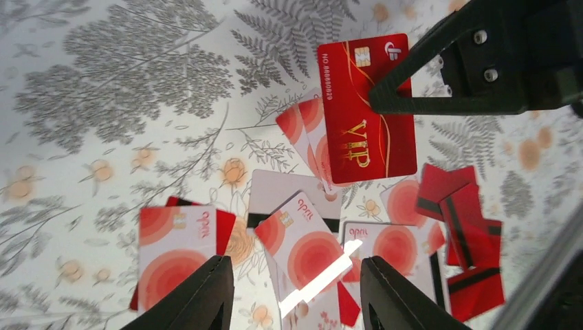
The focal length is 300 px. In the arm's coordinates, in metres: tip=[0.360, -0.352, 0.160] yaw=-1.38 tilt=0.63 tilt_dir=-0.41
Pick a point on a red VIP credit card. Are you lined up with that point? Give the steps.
Red VIP credit card: at (371, 137)
Where the gripper would land if it went straight down: (226, 220)
Gap right in the picture ~ 0.074 m
Gap up in the picture ~ 0.056 m
Picture right, in the arm's axes = (cos(yaw), sin(yaw)) = (cos(-1.38), sin(-1.38)) = (0.190, -0.982)
Picture up, in the arm's axes = (-sin(yaw), cos(yaw)) = (0.982, 0.190)
Move = gap right * picture right + gap up * picture up = 0.074 * (0.190, -0.982) + 0.056 * (0.982, 0.190) = (0.069, -0.062) m
New position = tip + move = (0.360, -0.352) + (0.069, -0.062) = (0.429, -0.414) m
Distance to move = sqrt(0.069**2 + (-0.062)**2) = 0.093 m
Lined up (within 0.02 m)? 0.093 >= 0.02, so no
